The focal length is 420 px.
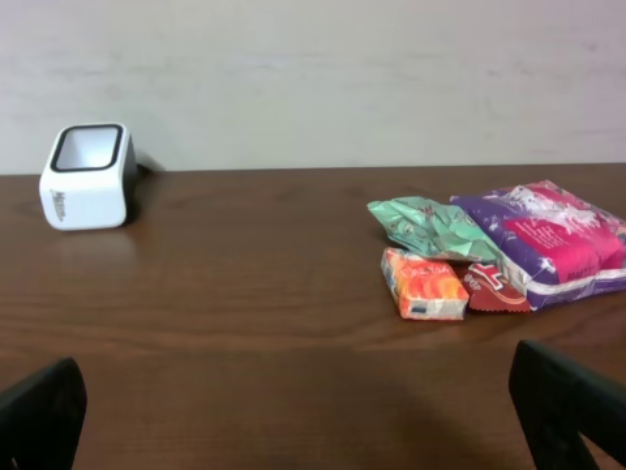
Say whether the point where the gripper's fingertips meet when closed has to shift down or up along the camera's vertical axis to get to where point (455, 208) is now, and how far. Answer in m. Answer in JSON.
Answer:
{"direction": "up", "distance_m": 0.058}

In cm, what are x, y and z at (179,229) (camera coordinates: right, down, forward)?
(-15.0, -0.7, 46.6)

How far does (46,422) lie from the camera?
0.078 meters

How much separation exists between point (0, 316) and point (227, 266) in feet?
0.648

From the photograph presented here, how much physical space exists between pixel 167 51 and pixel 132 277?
0.299m

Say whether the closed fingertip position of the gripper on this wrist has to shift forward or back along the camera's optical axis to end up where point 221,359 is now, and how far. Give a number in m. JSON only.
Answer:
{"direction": "forward", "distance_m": 0.216}

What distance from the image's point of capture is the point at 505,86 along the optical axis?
0.576 metres

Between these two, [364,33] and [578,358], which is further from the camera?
[364,33]

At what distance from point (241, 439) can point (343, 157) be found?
43.2 cm

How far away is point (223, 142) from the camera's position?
1.918ft

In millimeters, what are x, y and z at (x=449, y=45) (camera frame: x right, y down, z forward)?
(172, -240, 543)

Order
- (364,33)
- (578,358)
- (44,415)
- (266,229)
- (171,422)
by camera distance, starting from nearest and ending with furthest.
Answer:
(44,415) < (171,422) < (578,358) < (266,229) < (364,33)

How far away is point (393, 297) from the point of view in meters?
0.377

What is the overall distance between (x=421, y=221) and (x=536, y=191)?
0.438ft

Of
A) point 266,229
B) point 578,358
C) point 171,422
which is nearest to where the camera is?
point 171,422

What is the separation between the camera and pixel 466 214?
14.90 inches

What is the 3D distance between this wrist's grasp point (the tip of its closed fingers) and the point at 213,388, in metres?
0.217

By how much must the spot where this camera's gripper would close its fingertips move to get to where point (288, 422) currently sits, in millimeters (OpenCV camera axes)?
(-10, 85, 175)

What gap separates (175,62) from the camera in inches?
20.68

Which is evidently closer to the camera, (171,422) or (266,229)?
(171,422)

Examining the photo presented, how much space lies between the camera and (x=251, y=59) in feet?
1.745

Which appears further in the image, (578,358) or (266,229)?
(266,229)

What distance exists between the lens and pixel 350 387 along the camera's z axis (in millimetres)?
295

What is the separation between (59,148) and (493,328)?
0.481 metres

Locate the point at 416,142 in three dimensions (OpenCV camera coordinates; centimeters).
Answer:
(14.6, -13.0, 60.8)

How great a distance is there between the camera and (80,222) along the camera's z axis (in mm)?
447

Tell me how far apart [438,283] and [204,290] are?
202 millimetres
